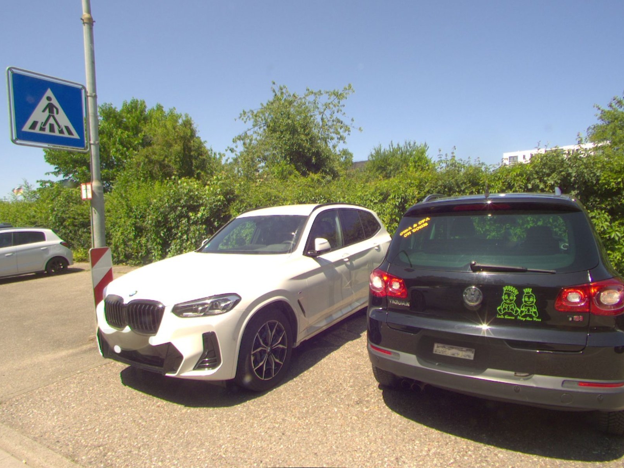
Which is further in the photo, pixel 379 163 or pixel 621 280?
pixel 379 163

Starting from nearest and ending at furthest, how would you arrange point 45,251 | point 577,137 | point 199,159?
1. point 577,137
2. point 45,251
3. point 199,159

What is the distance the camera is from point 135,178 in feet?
66.1

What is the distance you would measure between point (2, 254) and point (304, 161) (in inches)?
409

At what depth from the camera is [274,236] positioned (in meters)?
5.62

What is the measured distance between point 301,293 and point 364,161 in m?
26.1

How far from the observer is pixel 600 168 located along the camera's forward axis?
6.74 metres

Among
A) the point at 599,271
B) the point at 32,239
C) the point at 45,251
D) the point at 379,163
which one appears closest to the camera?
the point at 599,271

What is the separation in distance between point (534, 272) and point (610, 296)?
46cm

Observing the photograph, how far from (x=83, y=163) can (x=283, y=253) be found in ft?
82.8

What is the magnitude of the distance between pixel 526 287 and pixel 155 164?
16.2m

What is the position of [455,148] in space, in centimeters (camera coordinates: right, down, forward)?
(289, -167, 782)

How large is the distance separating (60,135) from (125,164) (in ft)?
73.4

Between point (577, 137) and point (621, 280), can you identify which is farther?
point (577, 137)

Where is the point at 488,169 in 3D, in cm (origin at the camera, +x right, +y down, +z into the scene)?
(392, -137, 859)

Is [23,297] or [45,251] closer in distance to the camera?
[23,297]

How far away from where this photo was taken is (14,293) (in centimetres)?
874

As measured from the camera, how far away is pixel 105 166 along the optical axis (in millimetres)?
25739

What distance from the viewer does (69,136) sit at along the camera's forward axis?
467cm

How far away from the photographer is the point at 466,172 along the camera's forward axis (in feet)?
25.6

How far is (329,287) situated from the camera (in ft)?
14.2

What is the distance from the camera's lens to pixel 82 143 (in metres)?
4.78

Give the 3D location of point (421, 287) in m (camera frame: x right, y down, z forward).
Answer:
(0.73, 0.35, 2.59)
